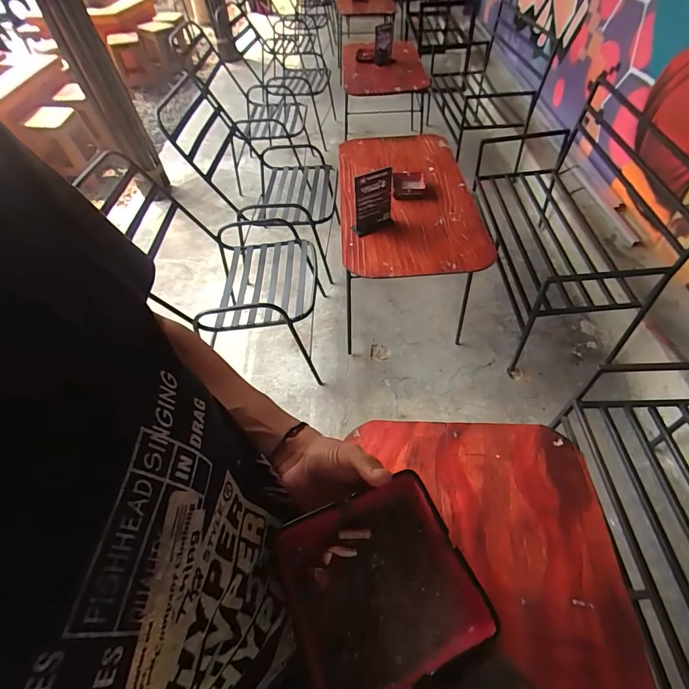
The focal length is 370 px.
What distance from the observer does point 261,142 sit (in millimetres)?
2351

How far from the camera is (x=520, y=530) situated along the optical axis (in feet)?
2.490

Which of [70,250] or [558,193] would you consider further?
[558,193]

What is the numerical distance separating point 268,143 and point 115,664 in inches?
104.86

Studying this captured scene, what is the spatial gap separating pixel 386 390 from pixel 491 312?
0.725 m

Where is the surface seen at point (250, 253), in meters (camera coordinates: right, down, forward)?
(-0.488, -0.486, 1.984)

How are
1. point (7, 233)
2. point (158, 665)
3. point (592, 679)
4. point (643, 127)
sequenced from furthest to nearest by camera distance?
point (643, 127)
point (592, 679)
point (7, 233)
point (158, 665)

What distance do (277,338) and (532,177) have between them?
1.681 m

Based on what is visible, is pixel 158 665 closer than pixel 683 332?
Yes

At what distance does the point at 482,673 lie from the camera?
0.788 feet

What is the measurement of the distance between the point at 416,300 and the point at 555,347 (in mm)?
747

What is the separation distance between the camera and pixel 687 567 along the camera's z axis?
3.710 feet

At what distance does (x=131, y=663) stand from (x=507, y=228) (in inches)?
101.13

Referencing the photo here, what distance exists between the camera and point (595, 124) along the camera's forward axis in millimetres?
2050

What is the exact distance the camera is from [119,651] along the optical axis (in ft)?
0.601

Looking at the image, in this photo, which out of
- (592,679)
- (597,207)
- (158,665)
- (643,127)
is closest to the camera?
(158,665)

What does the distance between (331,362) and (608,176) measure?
6.227ft

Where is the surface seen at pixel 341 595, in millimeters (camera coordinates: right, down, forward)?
(-1, 204, 306)

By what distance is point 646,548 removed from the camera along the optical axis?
1203 mm

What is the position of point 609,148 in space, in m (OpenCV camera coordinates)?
(1.473, -1.086, 1.932)

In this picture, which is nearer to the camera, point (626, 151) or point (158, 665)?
point (158, 665)

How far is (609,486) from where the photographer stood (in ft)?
4.327

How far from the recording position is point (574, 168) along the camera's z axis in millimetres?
2235
